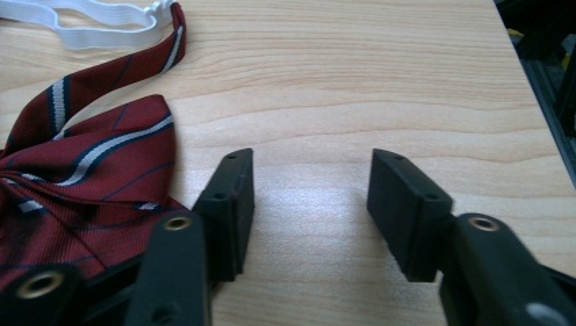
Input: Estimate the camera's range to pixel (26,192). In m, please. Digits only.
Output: 0.100
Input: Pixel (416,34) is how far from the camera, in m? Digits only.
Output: 0.161
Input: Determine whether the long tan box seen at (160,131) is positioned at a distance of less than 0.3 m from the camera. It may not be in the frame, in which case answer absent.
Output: absent
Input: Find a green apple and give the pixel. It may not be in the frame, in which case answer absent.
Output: absent
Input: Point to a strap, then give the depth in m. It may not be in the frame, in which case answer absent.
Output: (95,31), 0.147 m
